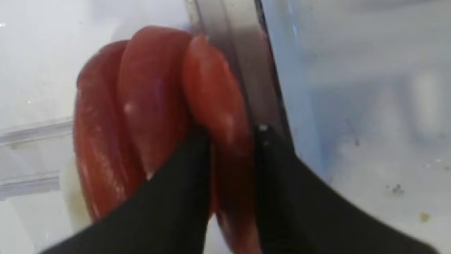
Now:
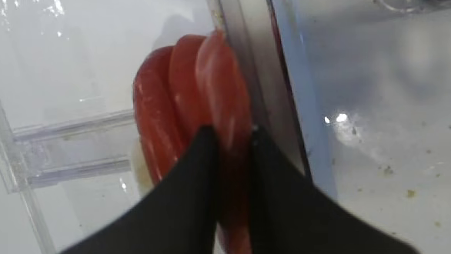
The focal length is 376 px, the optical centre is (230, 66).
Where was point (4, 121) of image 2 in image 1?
out of view
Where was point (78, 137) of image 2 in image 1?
[27, 145]
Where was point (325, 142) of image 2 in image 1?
[321, 155]
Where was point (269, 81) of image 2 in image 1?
[255, 82]
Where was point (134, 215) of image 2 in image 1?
on the gripper
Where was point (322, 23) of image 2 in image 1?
[319, 11]
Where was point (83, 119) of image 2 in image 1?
[33, 125]
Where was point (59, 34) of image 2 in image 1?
out of view
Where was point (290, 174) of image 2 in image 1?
on the gripper
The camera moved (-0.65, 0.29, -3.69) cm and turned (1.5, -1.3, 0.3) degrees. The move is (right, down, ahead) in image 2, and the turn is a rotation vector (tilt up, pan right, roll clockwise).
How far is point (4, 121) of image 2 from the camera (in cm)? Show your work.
In image 1: out of view, so can't triangulate
Depth ≈ 25.2 cm
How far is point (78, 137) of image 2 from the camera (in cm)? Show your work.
In image 1: (27, 145)
Lens distortion: small
Corrected for the turn = (27, 145) rotated by (-1.5, 1.3, -0.3) degrees = (37, 155)
Disparity in x = 37 - 78 = -41 px
Pixels from centre = 37 - 230 = -193 px
Depth = (focal length · move right - pixels from centre · move ahead) / disparity = (376 · (-0.65) - (-193) · (-3.69)) / (-41) = (-244.4 - 712.17) / (-41) = -956.57 / (-41) = 23.3 cm
